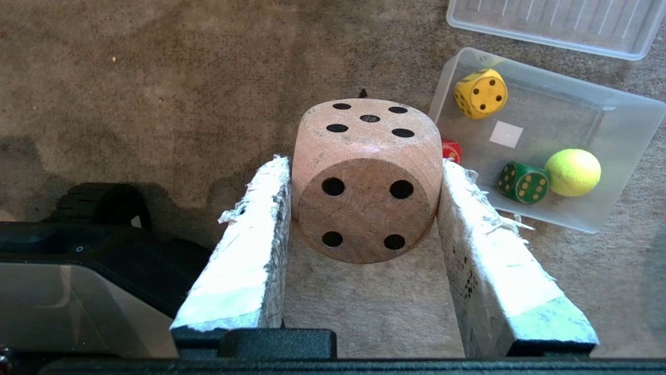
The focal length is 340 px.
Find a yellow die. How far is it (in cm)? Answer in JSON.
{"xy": [482, 93], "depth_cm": 41.5}
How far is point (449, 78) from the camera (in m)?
0.419
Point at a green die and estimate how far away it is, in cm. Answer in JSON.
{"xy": [523, 183], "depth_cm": 45.4}
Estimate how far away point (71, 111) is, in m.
0.486
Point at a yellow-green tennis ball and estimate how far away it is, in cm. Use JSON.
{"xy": [573, 172], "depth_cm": 44.3}
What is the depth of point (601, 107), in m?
0.465
